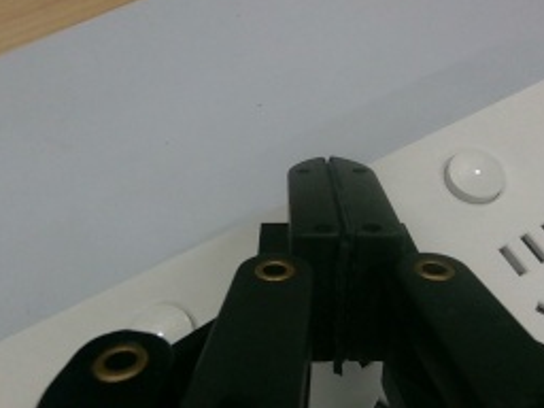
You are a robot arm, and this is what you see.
Input: Find the depth of the spot at (351, 207).
Output: 89mm
Input: Find the depth of the round white button at pixel (474, 173).
Output: 114mm
Input: How far into the scene is the spot at (511, 319), counting from the camera?
Output: 62mm
